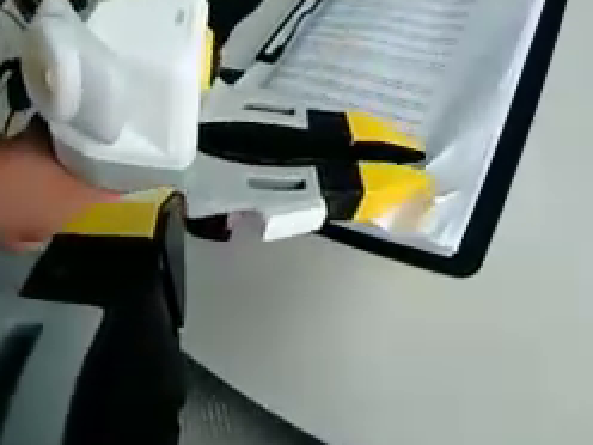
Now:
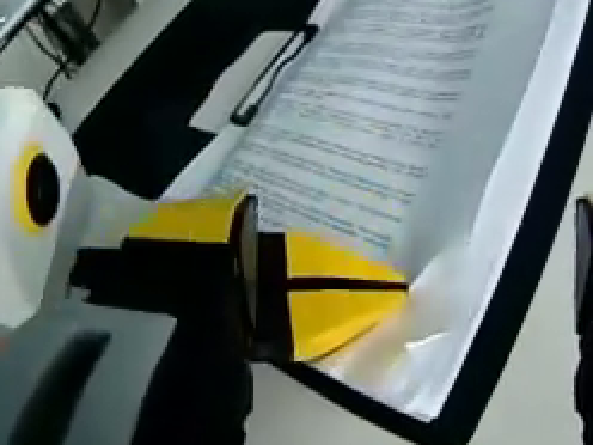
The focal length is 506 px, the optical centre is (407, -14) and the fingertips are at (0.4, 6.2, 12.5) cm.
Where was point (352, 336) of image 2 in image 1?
[393, 197]
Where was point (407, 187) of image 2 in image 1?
[420, 100]
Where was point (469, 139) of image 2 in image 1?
[465, 73]
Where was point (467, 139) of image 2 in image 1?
[463, 72]
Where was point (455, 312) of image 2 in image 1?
[465, 178]
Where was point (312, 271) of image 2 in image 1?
[372, 136]
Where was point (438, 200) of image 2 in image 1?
[445, 109]
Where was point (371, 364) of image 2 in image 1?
[409, 215]
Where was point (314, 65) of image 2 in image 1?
[332, 16]
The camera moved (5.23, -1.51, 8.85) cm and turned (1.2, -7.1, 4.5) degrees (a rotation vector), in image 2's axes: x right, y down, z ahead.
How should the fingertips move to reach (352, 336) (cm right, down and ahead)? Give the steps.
Match in image 1: (393, 197)
Lens distortion: too large to triangulate
Depth: about 15.4 cm
Right of the camera: about -2.0 cm
Down from the camera: about 13.0 cm
Offset = (right, down, depth) - fingertips = (-2.0, 13.0, 15.4) - (0.4, 6.2, 12.5) = (-2.4, 6.8, 2.9) cm
Is that point where the fingertips would close? no
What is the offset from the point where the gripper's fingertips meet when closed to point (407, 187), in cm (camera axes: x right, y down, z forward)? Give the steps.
Match in image 1: (420, 100)
Lens distortion: small
With the camera's turn undone = (420, 100) rotated by (-1.2, 7.1, -4.5) degrees = (493, 109)
Shift in x = 493 - 407 = 86 px
Pixels from centre = 493 - 407 = 86 px
Depth = (focal length * move right - pixels from centre * move ahead) / shift = (506 * 5.23 - 86 * 8.85) / 86 = (2646.38 - 761.1) / 86 = 1885.28 / 86 = 21.9 cm
Right of the camera: about 0.0 cm
Down from the camera: about 9.3 cm
Offset = (right, down, depth) - fingertips = (0.0, 9.3, 21.9) - (0.4, 6.2, 12.5) = (-0.4, 3.1, 9.4) cm
Is that point where the fingertips would close? no
